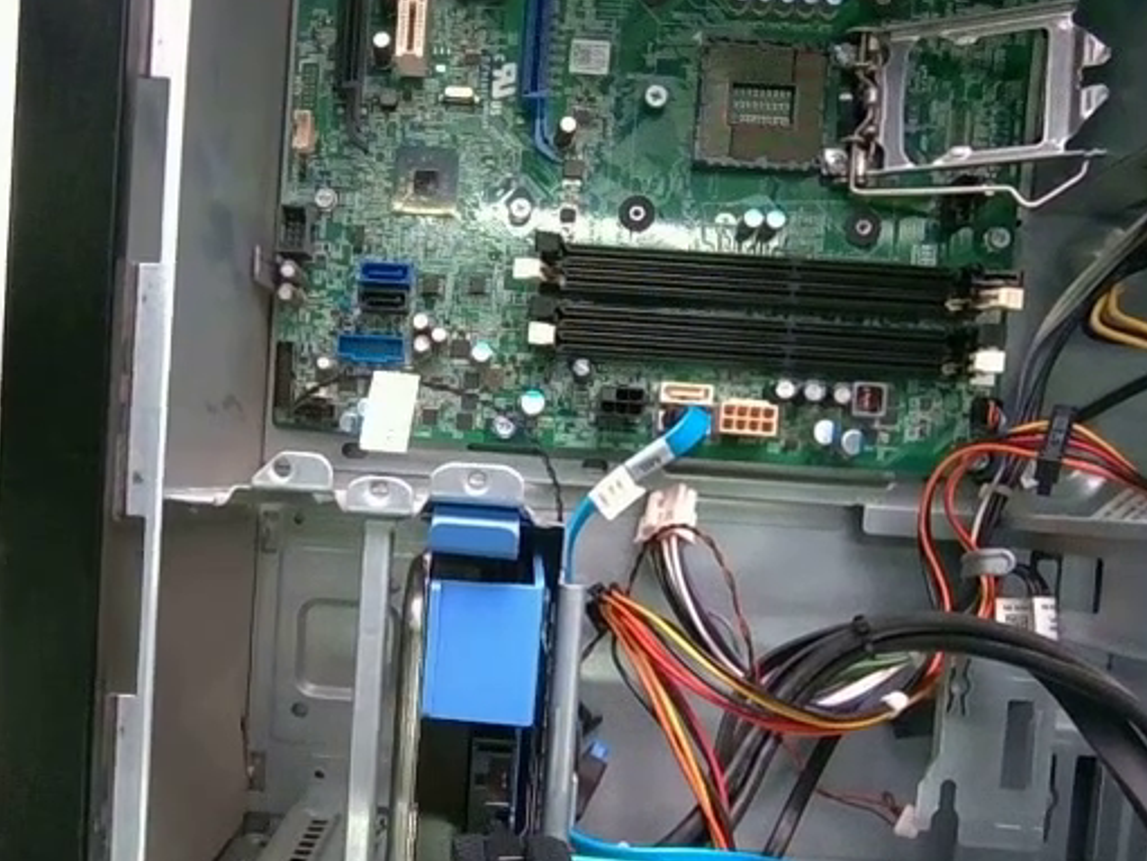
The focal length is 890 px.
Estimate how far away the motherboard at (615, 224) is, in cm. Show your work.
True span ~ 24.6 cm
Endpoints: (280, 224), (1015, 224)
Span in the image = 1015 - 280 = 735 px
Distance = focal length * true span / span in the image = 890 * 24.6 / 735 = 29.8 cm
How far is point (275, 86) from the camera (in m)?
0.293
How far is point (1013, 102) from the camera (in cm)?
29.1
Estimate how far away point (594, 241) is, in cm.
30.0
